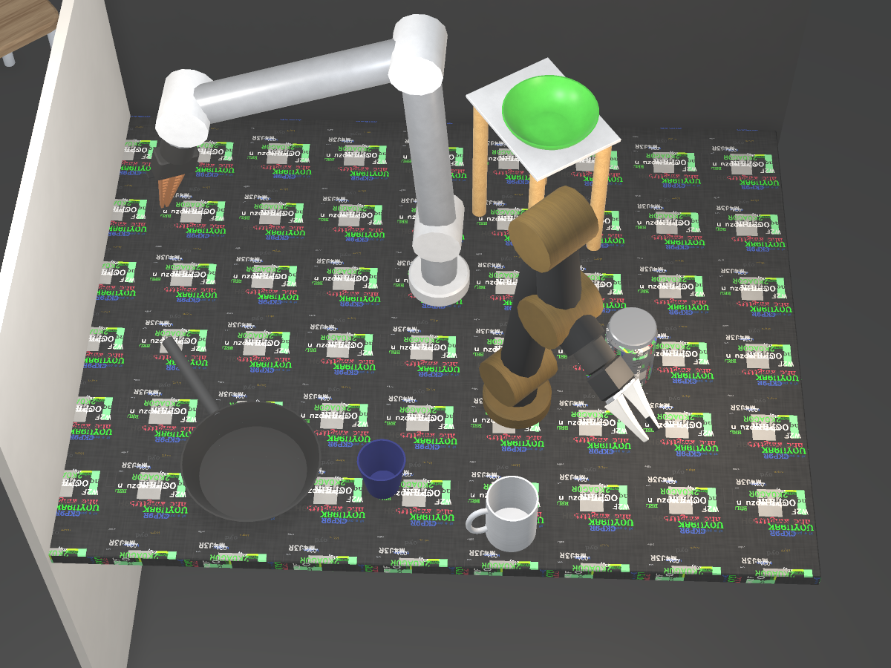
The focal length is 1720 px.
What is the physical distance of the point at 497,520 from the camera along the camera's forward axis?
9.233 feet

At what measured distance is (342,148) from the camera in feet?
11.164

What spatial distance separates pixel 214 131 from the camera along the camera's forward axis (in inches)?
135.00

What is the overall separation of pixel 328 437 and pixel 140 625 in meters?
0.849

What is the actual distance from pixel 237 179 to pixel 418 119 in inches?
26.31

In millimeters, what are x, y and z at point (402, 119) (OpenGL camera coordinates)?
(-87, 428, -3435)

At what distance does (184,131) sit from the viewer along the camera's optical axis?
278.3 cm

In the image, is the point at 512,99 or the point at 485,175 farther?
the point at 485,175

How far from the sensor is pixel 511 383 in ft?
9.573

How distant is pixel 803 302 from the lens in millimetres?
4081

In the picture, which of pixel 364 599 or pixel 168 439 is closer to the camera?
pixel 168 439

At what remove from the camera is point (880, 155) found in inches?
170.93

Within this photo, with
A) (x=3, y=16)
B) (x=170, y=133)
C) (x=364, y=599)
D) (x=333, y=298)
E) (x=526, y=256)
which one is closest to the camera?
(x=526, y=256)

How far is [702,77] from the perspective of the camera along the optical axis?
3.309 meters

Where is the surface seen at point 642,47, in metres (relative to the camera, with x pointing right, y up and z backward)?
(0.371, 0.539, -3.249)

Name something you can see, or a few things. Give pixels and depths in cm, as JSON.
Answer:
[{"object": "mug", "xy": [508, 513], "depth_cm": 292.5}, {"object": "bowl", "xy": [550, 112], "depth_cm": 302.7}]

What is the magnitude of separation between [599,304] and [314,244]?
0.751 meters

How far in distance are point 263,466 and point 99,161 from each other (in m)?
0.673
